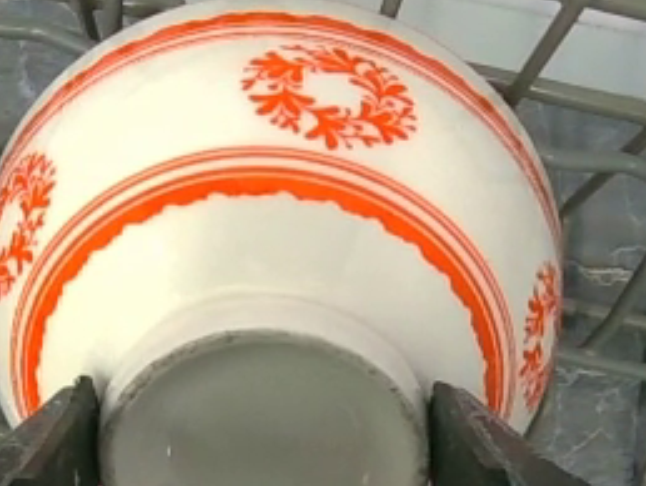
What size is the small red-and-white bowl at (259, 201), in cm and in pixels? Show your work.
Real span ≈ 8.1 cm
Opposite edges: (64, 73), (427, 436)
Span in pixels = √((427 - 64)² + (436 - 73)²) = 513 px
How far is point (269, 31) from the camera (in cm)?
15.2
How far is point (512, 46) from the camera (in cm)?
25.9
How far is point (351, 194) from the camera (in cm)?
14.1
